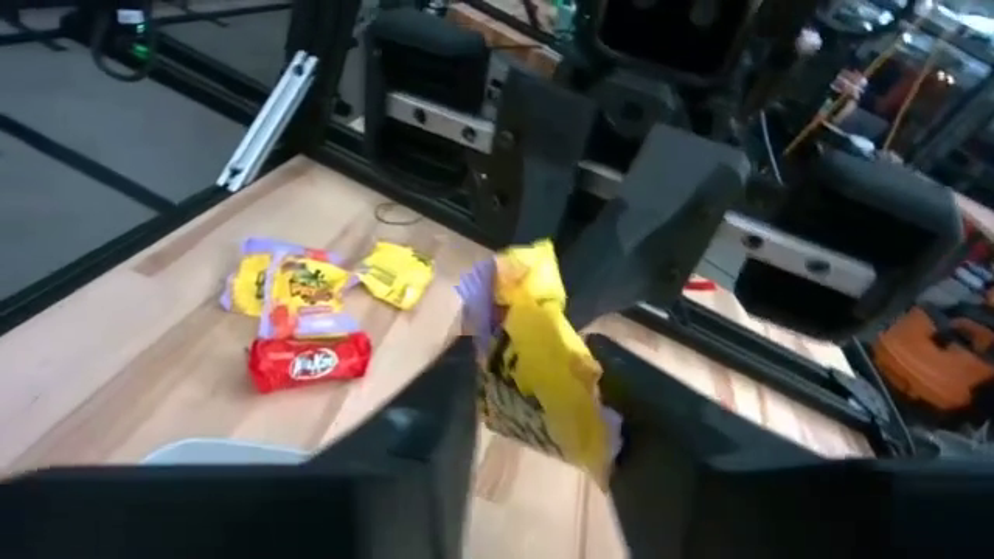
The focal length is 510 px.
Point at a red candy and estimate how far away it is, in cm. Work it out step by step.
Pixel: (291, 364)
Opposite edges: (249, 366), (368, 359)
Size in the image = sqrt((368 - 249)**2 + (366 - 359)**2) = 119 px
True size ~ 7.9 cm
Distance from the camera = focal length * true size / size in the image = 510 * 7.9 / 119 = 33.9 cm
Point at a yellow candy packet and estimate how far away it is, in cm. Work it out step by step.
Pixel: (539, 367)
Opposite edges: (498, 255), (562, 459)
Size in the image = sqrt((562 - 498)**2 + (459 - 255)**2) = 214 px
True size ~ 4.3 cm
Distance from the camera = focal length * true size / size in the image = 510 * 4.3 / 214 = 10.2 cm
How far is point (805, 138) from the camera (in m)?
3.538
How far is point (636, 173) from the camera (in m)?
0.141
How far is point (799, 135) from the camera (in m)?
3.548
